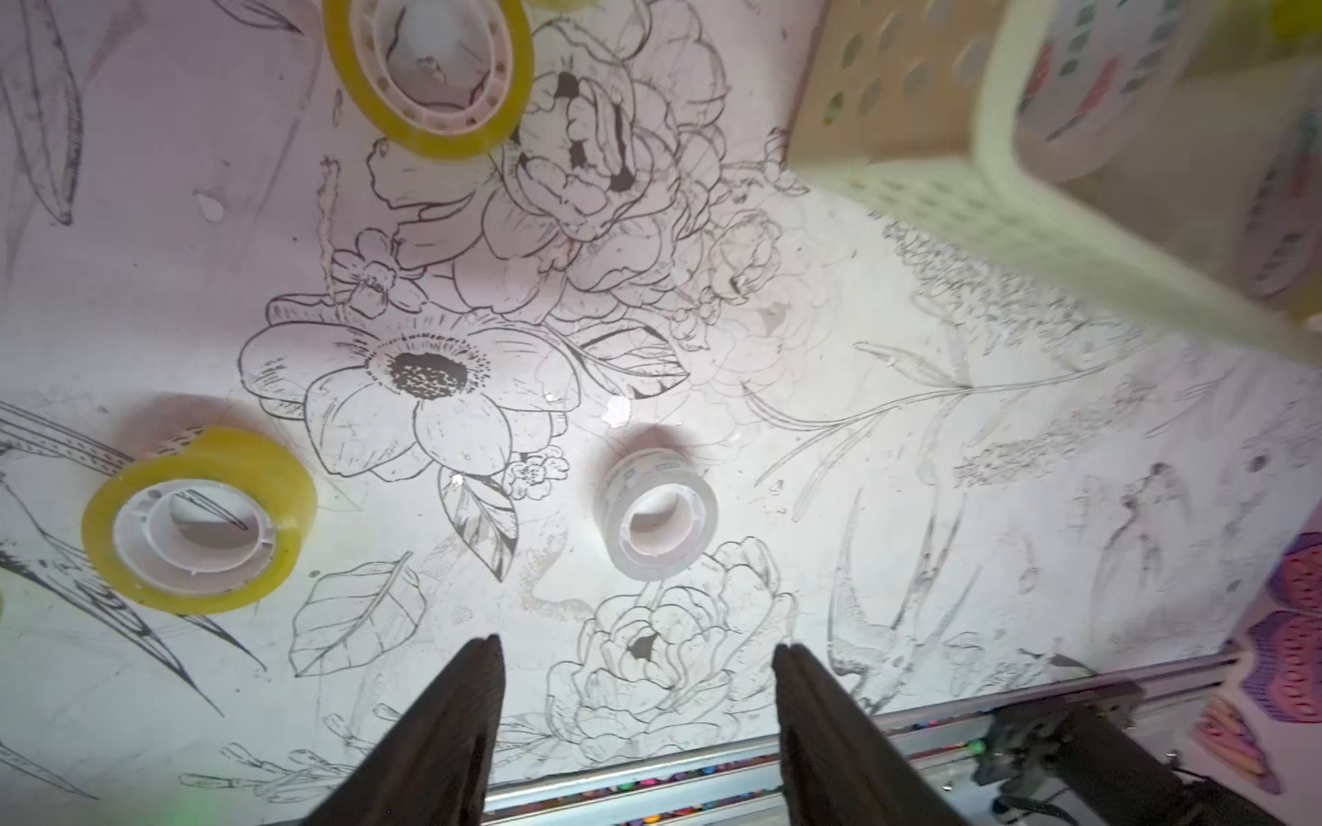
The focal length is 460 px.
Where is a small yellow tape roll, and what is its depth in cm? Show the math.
Location: (236, 460)
Edge pixels: (170, 454), (241, 606)
Span in pixels = sqrt((241 - 170)^2 + (606 - 454)^2) = 168 px
True span: about 4.7 cm
Distance = focal length * true span / span in pixels = 460 * 4.7 / 168 = 12.9 cm
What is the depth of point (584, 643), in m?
0.211
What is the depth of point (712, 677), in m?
0.246
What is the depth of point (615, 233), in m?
0.157
